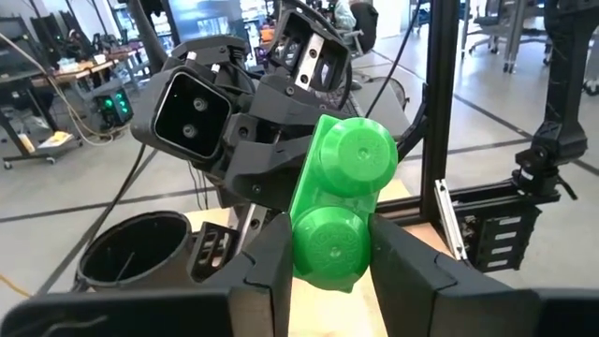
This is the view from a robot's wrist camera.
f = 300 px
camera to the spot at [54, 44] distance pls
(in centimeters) Around 380.3 centimeters
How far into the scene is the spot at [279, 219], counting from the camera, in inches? Around 4.0 inches
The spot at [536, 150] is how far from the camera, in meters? Around 0.605 meters
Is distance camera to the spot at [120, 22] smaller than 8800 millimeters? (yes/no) Yes
